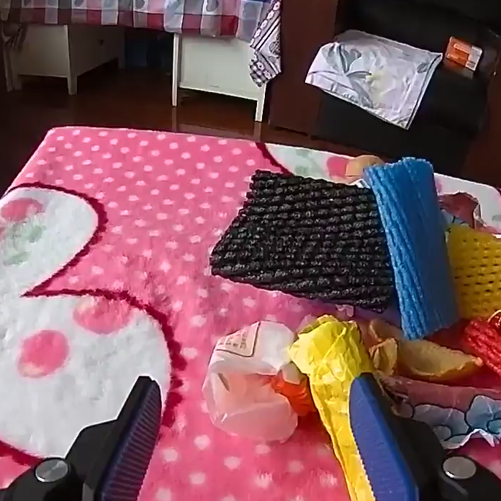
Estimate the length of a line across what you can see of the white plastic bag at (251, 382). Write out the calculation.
Actual size ≈ 5.2 cm
Edge pixels: (247, 435), (257, 323)
Size in pixels = √((257 - 247)² + (435 - 323)²) = 112 px
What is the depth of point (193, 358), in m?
0.234
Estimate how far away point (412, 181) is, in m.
0.216
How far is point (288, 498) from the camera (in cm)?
18.1
